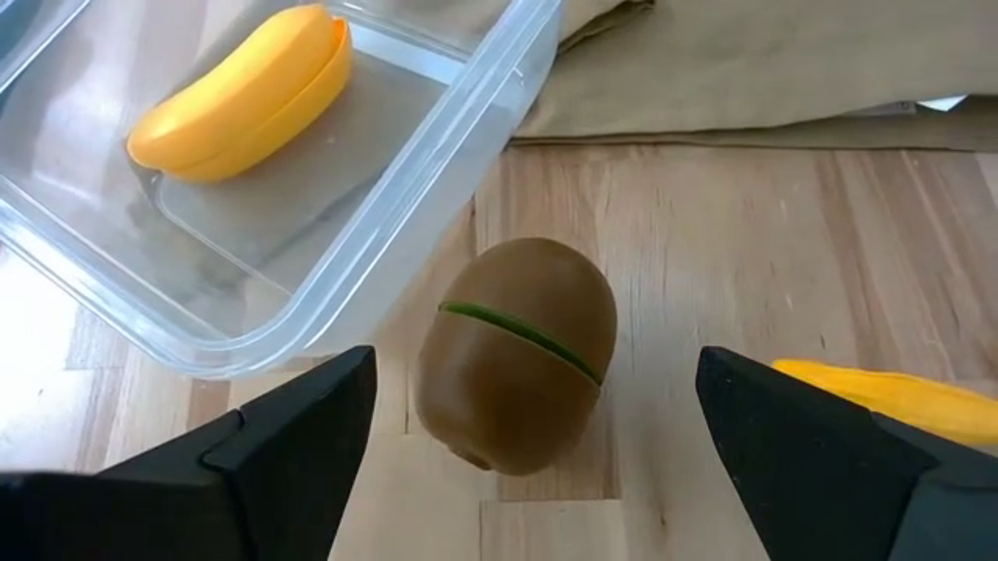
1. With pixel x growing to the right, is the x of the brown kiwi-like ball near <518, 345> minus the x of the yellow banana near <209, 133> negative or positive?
Positive
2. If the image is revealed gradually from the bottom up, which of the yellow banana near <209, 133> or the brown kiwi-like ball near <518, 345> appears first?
The brown kiwi-like ball
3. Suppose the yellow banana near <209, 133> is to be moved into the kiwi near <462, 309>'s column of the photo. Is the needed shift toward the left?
No
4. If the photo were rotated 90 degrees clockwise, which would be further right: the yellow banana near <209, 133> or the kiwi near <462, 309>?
The yellow banana
